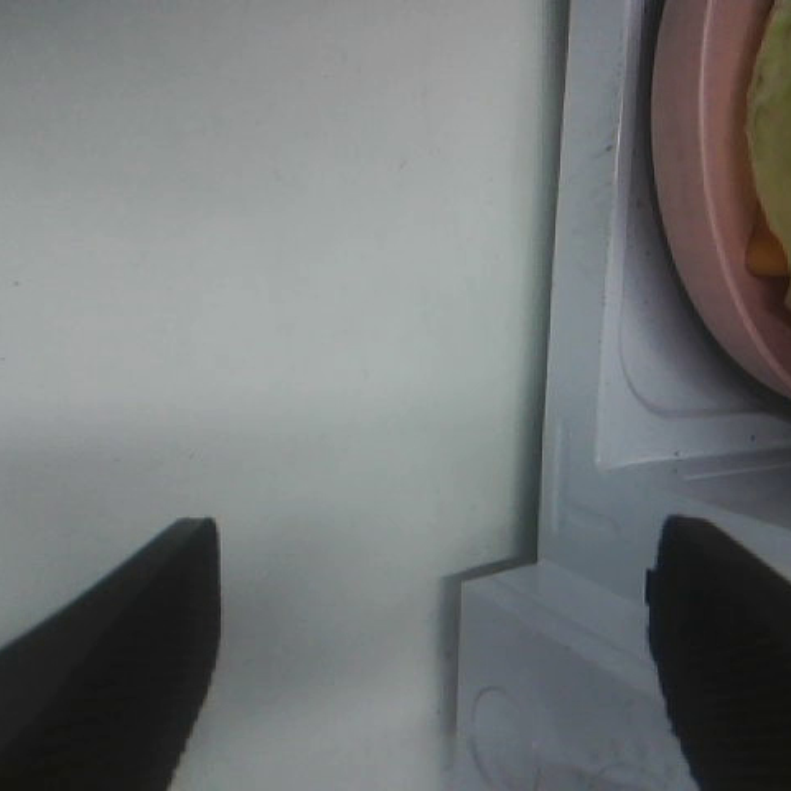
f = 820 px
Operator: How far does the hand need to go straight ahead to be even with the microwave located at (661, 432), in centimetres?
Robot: 16 cm
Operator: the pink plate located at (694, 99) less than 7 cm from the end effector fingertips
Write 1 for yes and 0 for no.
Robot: 0
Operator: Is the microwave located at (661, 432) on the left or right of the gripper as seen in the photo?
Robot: right
